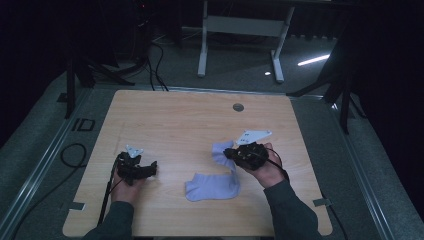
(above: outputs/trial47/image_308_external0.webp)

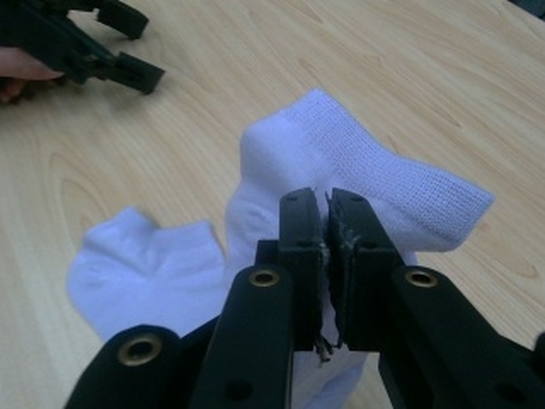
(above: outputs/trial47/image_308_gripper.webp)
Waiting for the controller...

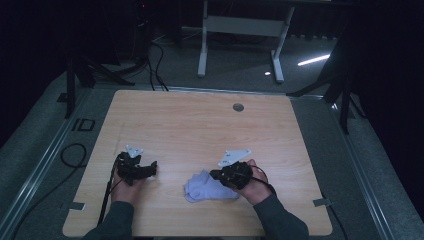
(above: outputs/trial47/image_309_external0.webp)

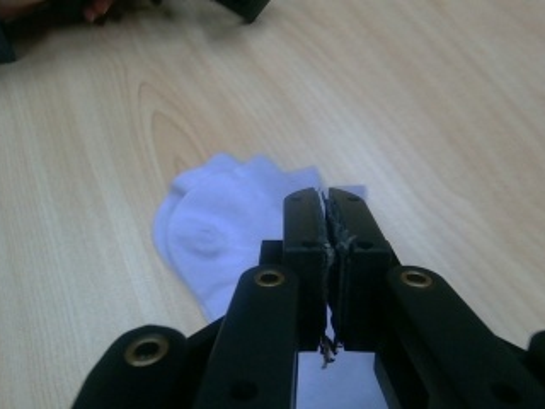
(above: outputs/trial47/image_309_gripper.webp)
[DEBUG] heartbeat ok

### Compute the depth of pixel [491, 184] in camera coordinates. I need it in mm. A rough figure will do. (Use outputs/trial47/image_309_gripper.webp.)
About 204 millimeters.

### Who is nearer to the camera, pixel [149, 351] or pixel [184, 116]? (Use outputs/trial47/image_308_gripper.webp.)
Pixel [149, 351].

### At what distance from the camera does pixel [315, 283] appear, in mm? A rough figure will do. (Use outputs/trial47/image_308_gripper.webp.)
About 78 millimeters.

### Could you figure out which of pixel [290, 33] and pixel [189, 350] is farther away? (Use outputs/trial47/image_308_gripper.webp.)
Pixel [290, 33].

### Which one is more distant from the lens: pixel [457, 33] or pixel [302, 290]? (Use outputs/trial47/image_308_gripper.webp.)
Pixel [457, 33].

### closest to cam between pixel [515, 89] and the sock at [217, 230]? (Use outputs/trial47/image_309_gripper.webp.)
The sock at [217, 230].

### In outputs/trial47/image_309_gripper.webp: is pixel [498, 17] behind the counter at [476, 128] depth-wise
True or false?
True.

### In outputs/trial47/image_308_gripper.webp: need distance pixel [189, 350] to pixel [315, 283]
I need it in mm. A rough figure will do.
About 29 millimeters.

